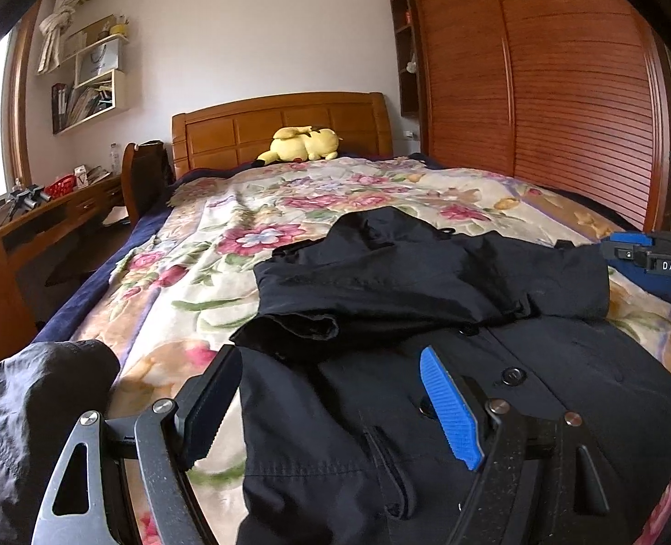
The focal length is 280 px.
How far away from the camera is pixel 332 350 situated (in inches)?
11.02

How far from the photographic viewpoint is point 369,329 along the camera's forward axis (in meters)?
0.283

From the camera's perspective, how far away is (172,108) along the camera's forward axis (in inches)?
54.01

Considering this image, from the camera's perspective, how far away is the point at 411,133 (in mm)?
1899

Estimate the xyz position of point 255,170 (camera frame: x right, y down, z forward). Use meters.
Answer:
(-0.413, -0.528, 1.361)

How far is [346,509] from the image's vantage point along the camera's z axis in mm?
139

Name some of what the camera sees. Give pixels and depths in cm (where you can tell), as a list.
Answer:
- yellow plush toy (303,143): 142.9 cm
- wooden desk (39,231)
- wooden headboard (280,122): 156.4 cm
- dark grey garment (30,410)
- large black coat (429,317): 28.9 cm
- slatted wardrobe (544,78)

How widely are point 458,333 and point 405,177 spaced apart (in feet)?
3.330

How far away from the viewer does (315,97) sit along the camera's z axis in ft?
5.192

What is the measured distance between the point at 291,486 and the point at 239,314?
25.5 cm

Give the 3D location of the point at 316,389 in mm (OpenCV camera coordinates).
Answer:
(-17, 104, 236)

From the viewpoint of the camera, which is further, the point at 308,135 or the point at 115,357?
the point at 308,135

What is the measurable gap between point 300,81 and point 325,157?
64.0 cm

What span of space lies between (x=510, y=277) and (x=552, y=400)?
0.188 metres

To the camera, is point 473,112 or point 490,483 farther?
point 473,112

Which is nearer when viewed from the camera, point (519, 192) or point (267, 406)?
point (267, 406)

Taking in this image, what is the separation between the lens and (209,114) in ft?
4.707

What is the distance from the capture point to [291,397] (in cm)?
22.8
